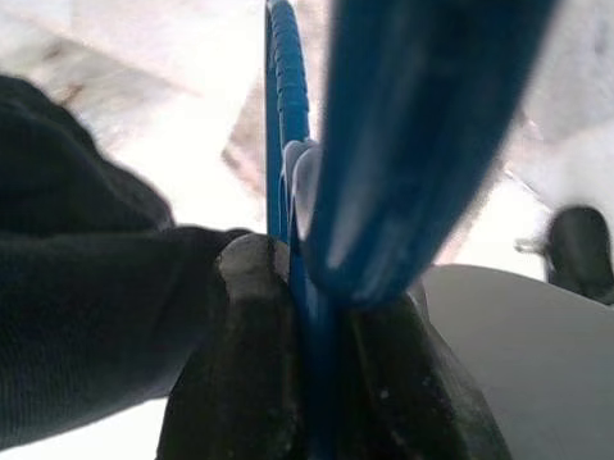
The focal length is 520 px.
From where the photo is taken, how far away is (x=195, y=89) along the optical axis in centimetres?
60.3

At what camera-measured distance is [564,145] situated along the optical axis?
605 mm

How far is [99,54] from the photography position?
0.593 meters

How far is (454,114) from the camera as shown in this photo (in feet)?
0.220

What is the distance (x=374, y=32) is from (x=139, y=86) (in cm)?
59.0

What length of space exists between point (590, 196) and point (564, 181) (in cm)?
3.5

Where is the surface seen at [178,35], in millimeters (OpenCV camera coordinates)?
(-149, -227, 598)

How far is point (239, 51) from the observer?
0.604 metres

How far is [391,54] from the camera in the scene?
64 mm

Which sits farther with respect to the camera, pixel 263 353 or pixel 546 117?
pixel 546 117

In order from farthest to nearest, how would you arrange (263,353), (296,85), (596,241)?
1. (596,241)
2. (296,85)
3. (263,353)

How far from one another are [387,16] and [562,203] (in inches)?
24.16

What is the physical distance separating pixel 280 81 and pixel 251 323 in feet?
0.278

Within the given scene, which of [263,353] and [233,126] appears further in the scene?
[233,126]

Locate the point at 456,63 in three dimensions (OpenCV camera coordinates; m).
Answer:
(0.018, -0.020, 0.063)

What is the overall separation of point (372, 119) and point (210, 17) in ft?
1.941

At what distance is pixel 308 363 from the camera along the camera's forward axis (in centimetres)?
6.9

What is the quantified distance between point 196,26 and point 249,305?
0.599m

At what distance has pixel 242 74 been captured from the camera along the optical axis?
0.606 meters

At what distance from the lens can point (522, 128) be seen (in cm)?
59.9

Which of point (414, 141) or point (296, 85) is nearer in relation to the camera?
point (414, 141)

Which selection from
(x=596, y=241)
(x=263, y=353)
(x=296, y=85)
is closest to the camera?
(x=263, y=353)

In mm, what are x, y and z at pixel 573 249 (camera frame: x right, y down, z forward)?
(290, 21, 588)
